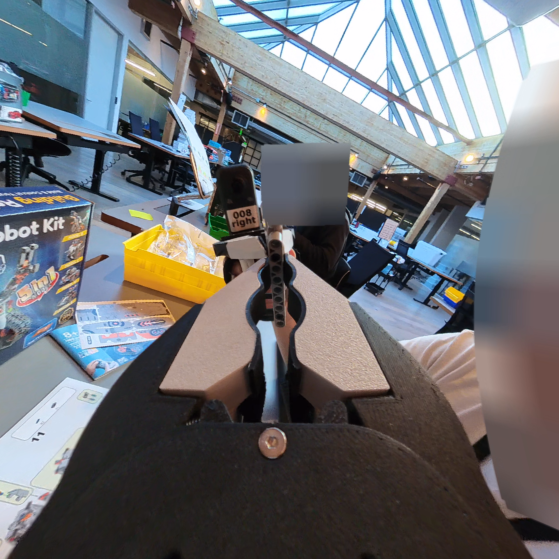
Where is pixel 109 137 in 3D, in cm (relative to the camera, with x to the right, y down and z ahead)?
(-172.0, -143.2, 236.6)

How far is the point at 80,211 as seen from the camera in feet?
1.103

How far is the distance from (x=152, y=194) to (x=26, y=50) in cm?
265.8

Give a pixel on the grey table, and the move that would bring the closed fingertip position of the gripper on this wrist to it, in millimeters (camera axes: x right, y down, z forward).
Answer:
[102,281], offset (-415, 19, 400)

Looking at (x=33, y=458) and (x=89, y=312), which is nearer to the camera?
(x=33, y=458)

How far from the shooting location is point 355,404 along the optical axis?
0.061 m

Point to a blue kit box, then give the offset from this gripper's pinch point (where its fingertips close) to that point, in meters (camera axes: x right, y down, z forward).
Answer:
(39, 257), offset (-0.307, -0.014, 0.147)

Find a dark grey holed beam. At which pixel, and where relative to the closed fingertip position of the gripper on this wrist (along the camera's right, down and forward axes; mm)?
(278,290), offset (0, 21, -19)

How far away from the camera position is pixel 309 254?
4.003 ft

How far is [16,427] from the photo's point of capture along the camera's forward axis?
0.273 meters

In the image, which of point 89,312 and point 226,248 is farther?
point 89,312

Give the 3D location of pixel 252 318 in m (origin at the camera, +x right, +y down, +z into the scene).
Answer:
(-0.011, 0.016, 0.094)

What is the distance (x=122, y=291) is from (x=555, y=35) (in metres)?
6.142

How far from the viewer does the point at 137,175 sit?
4.228m

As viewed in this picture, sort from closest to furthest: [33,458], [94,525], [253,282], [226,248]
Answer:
[94,525] → [253,282] → [226,248] → [33,458]

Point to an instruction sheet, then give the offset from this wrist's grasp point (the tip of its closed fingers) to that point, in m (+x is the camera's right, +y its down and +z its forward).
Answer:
(45, 423), offset (-0.285, 0.190, 0.133)

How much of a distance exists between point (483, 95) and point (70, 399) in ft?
24.392

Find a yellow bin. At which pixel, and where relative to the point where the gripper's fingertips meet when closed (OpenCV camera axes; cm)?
(169, 272), offset (-26.9, -0.3, 42.2)

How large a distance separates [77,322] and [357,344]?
1.721 ft

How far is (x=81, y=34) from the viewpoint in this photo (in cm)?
427.5

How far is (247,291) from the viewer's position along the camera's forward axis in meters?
0.103

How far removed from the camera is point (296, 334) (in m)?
0.081
